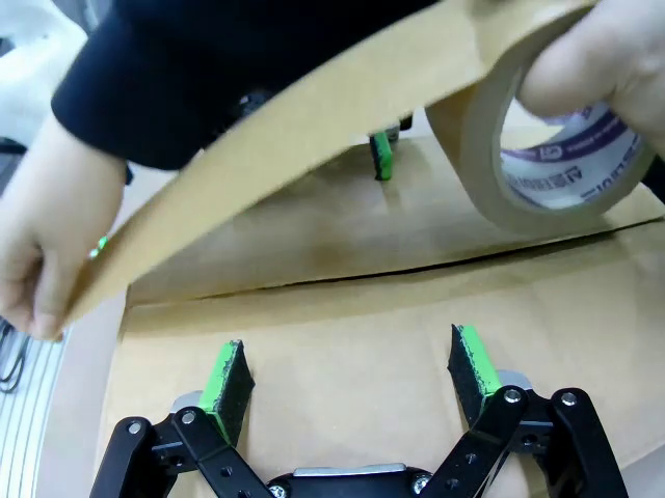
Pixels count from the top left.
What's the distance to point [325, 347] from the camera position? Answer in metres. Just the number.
0.270

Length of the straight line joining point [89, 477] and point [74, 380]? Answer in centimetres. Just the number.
9.8

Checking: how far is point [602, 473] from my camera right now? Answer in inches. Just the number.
2.8

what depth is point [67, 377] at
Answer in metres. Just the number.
0.282

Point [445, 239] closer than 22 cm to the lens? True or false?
False

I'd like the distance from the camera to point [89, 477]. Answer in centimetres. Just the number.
21.7

